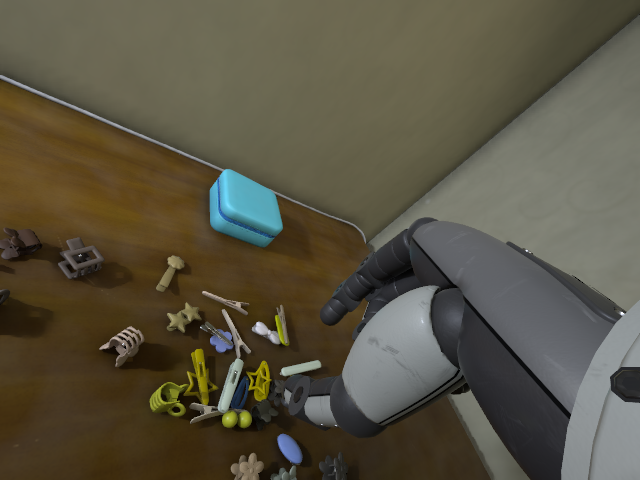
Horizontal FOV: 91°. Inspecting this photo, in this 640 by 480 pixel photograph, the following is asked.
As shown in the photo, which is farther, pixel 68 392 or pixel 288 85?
pixel 288 85

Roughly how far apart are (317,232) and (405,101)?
0.961 ft

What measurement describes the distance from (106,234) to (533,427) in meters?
0.370

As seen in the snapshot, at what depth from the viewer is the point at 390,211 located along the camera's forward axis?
81.8 centimetres

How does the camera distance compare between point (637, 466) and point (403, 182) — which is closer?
point (637, 466)

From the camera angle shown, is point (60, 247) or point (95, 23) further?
point (95, 23)

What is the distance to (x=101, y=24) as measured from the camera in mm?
351

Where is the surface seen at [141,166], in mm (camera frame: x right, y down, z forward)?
(-236, -97, 417)

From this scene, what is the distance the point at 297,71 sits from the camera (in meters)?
0.462

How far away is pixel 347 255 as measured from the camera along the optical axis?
0.673 m

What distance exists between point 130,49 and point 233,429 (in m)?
0.434

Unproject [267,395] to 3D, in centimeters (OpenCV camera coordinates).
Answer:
(-5.4, 16.0, 32.5)

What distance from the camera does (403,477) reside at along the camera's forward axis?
1.260 feet

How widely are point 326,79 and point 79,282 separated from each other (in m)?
0.416

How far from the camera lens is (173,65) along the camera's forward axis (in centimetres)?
40.4

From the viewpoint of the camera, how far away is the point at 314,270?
0.546 meters

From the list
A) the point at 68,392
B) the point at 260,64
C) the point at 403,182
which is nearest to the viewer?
the point at 68,392

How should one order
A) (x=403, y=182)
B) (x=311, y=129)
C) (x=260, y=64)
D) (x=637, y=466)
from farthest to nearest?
(x=403, y=182) → (x=311, y=129) → (x=260, y=64) → (x=637, y=466)

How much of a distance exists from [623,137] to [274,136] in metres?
0.620

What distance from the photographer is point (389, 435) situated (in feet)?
1.358

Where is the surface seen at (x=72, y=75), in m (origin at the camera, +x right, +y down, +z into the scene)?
(-0.296, -0.197, 0.377)

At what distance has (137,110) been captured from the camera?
16.97 inches

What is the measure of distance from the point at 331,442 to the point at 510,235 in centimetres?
54.1
